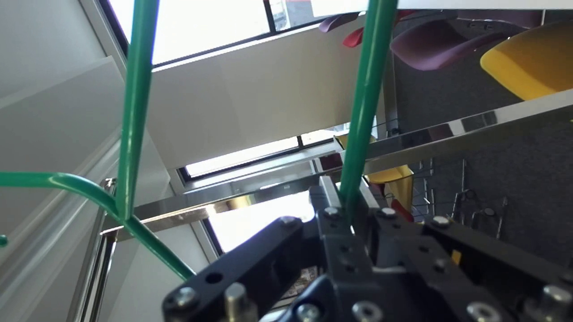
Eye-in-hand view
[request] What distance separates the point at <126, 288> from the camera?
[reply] Estimated at 1.87 m.
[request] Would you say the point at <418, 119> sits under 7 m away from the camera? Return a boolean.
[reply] true
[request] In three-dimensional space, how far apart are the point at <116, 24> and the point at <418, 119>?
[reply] I'd say 3.25 m.
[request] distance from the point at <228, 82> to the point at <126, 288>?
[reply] They're about 2.31 m apart.
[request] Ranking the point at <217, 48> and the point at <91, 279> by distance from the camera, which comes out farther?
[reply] the point at <217, 48>
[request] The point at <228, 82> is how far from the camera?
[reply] Approximately 3.44 m.
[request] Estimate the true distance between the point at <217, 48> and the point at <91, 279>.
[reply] That's roughly 3.44 m.
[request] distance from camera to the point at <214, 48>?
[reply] The point at <214, 48> sits about 3.45 m away.
